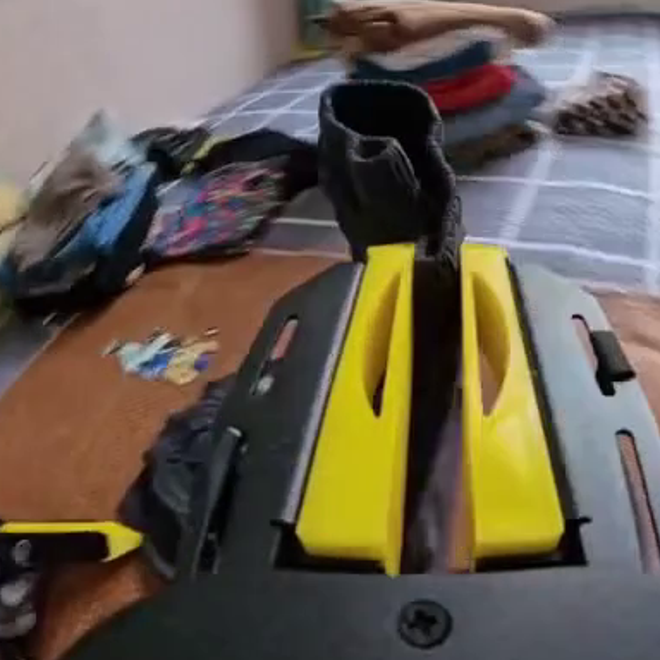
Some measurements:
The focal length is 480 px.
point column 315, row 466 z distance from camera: 3 inches
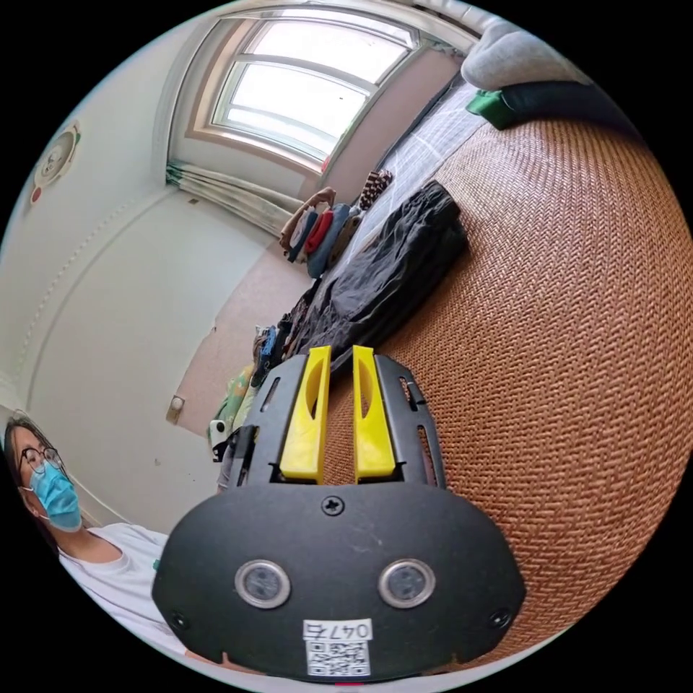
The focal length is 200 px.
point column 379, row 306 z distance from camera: 15 inches
